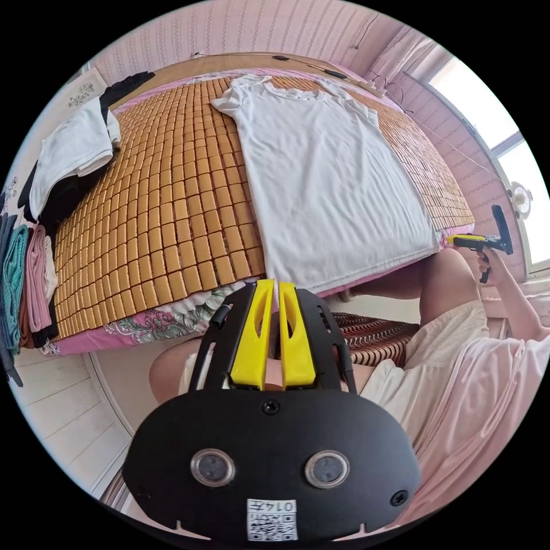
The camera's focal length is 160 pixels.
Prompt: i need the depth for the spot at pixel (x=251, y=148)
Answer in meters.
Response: 0.242 meters

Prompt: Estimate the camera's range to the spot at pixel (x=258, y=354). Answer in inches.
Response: 2.7 inches

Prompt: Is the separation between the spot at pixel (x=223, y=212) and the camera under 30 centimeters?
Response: Yep

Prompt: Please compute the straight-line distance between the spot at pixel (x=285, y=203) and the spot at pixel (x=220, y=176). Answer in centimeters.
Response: 12.0 centimeters

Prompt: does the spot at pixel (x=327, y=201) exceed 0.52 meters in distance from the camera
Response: Nope

